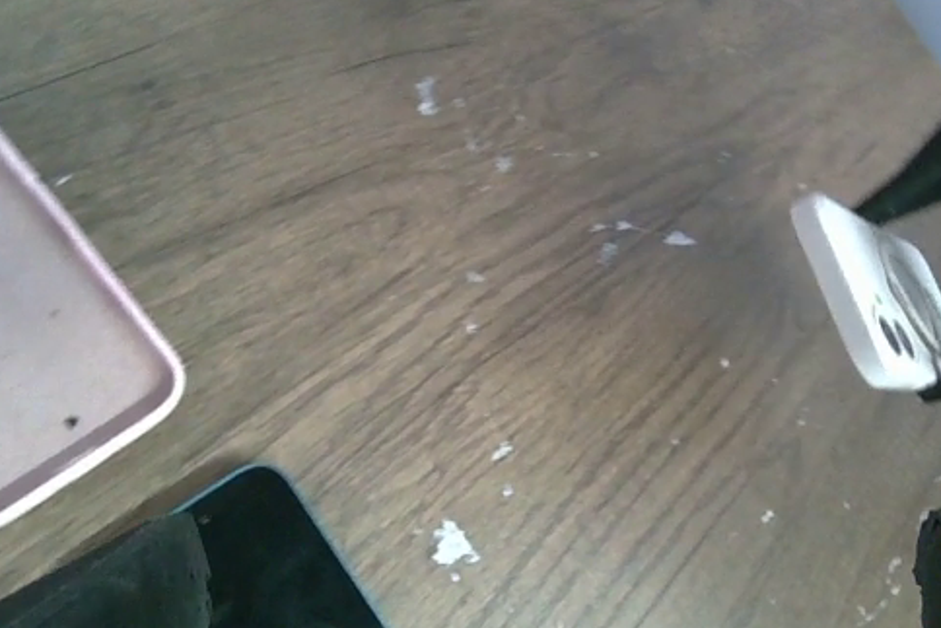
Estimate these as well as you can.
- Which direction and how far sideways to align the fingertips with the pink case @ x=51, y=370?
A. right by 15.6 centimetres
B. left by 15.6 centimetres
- B.
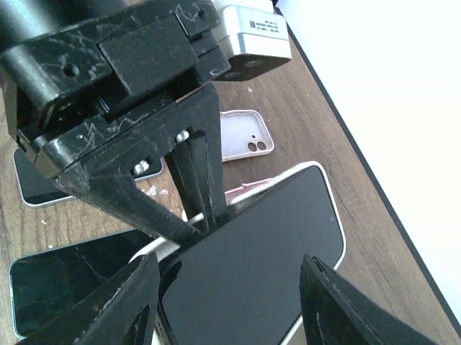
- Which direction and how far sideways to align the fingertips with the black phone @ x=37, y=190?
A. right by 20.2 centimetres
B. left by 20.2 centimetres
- B.
